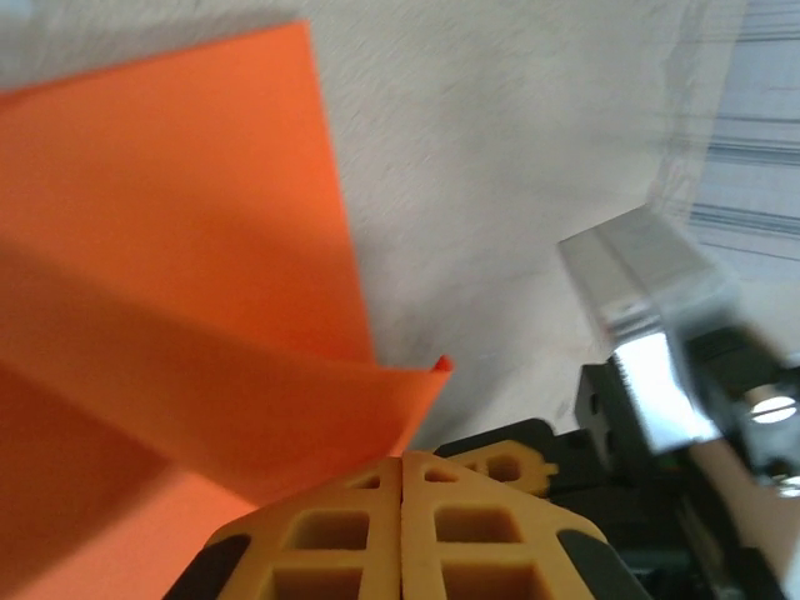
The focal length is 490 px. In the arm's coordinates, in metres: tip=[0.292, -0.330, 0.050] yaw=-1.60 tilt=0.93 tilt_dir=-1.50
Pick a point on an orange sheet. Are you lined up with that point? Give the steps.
Orange sheet: pixel (184, 319)
Where the gripper would land if lowered straight down: (288, 415)
Error right in the image ≈ -0.024 m
Error up in the image ≈ 0.034 m
Image right, in the arm's axes = (cos(yaw), sin(yaw)) = (cos(-1.60), sin(-1.60)) = (-0.029, -1.000)
Image up, in the arm's axes = (-sin(yaw), cos(yaw)) = (1.000, -0.029)
Move = error right · image right + error up · image up = -0.024 · (-0.029, -1.000) + 0.034 · (1.000, -0.029) = (0.035, 0.023) m
Target = tip + move = (0.292, -0.330) + (0.035, 0.023) = (0.327, -0.307) m
Distance to move = √(0.035² + 0.023²) = 0.042 m
Lined up (within 0.02 m)? 0.042 ≥ 0.02, so no
